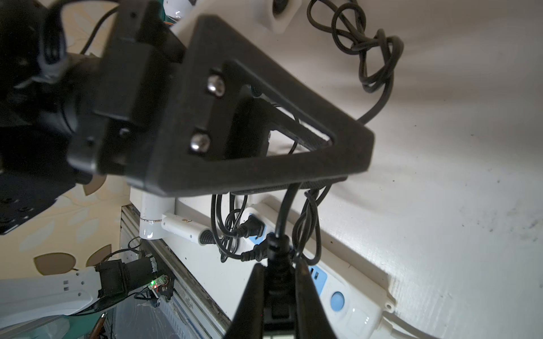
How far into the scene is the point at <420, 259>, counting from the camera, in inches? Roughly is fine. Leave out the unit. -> 7
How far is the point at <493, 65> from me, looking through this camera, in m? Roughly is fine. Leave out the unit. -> 0.14
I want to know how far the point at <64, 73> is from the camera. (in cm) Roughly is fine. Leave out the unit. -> 9
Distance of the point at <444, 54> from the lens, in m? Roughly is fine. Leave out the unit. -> 0.16
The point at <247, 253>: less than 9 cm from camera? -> No
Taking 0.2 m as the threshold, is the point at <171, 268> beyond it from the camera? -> Yes
